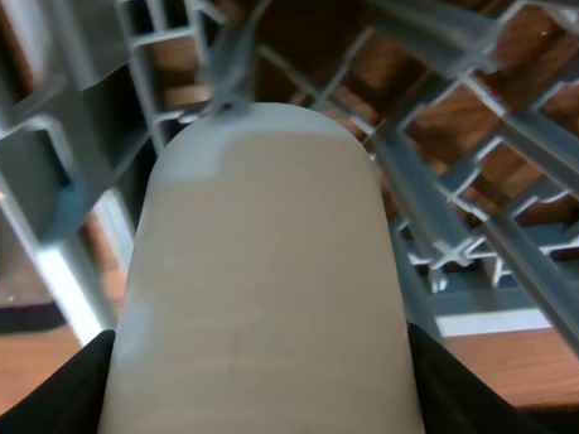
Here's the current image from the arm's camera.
By how much does the camera's distance to the surface at column 97, row 154 exceed its distance to the surface at column 356, row 246? 1.5 inches
Does the surface at column 252, row 292 lie farther from the camera than the surface at column 565, row 93? No
i need the depth for the surface at column 100, row 75 5.0 inches
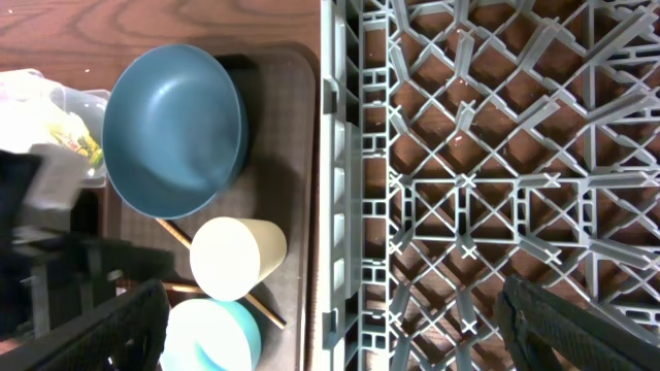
Does the surface at column 372, row 244 lie farther from the camera than the surface at column 61, row 111? No
i need the depth for the surface at column 533, row 47 9.9 inches
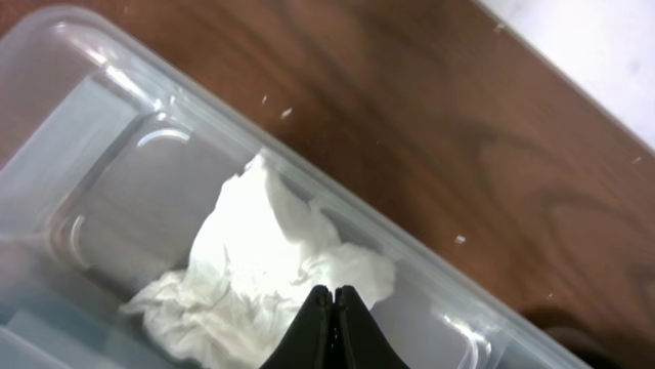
Does the surface at column 355, row 47 lie farther from the camera than the surface at column 166, row 281? Yes
i need the depth for the surface at column 16, row 273 7.2 inches
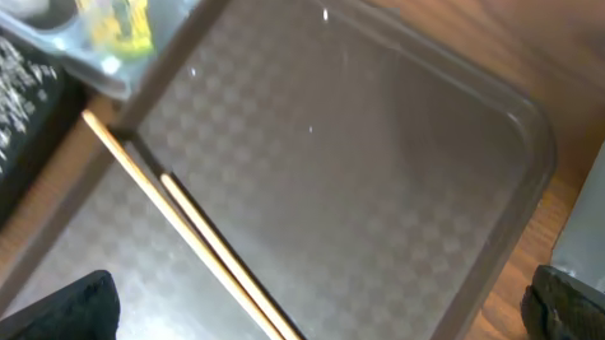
i need the depth for the surface at column 526, row 55 12.8 inches
